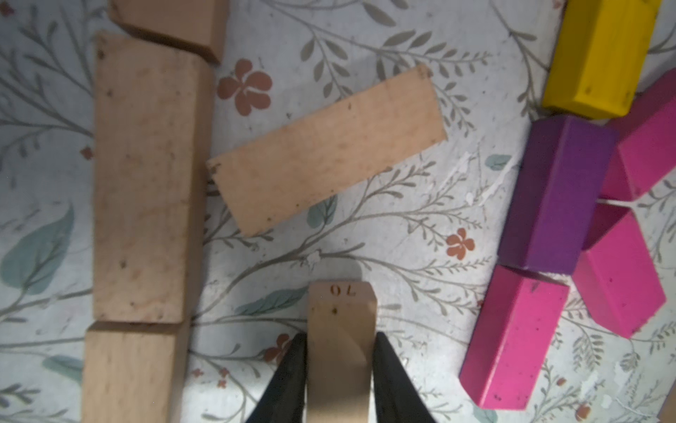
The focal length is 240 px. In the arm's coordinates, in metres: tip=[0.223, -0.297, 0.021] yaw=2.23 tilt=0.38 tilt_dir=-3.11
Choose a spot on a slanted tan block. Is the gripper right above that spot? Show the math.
Slanted tan block: at (325, 150)
Where the gripper would land: (338, 344)
Offset right in the picture ~ -0.005 m
Offset up in the picture ~ 0.070 m
Picture right, in the arm's axes = (cos(yaw), sin(yaw)) = (cos(2.23), sin(2.23)) = (-0.612, 0.790)
Picture up, in the arm's axes = (-sin(yaw), cos(yaw)) = (-0.790, -0.612)
Move = offset right * picture right + offset up * picture up = -0.005 * (-0.612, 0.790) + 0.070 * (-0.790, -0.612) = (-0.052, -0.047) m
Target = tip + move = (0.223, -0.297) + (-0.052, -0.047) = (0.171, -0.344) m
Distance to move = sqrt((-0.052)**2 + (-0.047)**2) = 0.070 m
Lined up (within 0.02 m)? 0.070 >= 0.02, so no
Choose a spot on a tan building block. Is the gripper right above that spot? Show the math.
Tan building block: at (338, 314)
Where the gripper would land: (338, 344)
Offset right in the picture ~ -0.002 m
Offset up in the picture ~ 0.019 m
Picture right, in the arm's axes = (cos(yaw), sin(yaw)) = (cos(2.23), sin(2.23)) = (-0.612, 0.790)
Picture up, in the arm's axes = (-sin(yaw), cos(yaw)) = (-0.790, -0.612)
Move = offset right * picture right + offset up * picture up = -0.002 * (-0.612, 0.790) + 0.019 * (-0.790, -0.612) = (-0.014, -0.013) m
Target = tip + move = (0.223, -0.297) + (-0.014, -0.013) = (0.209, -0.310) m
Distance to move = sqrt((-0.014)**2 + (-0.013)**2) = 0.019 m
Lined up (within 0.02 m)? 0.019 < 0.02, so yes
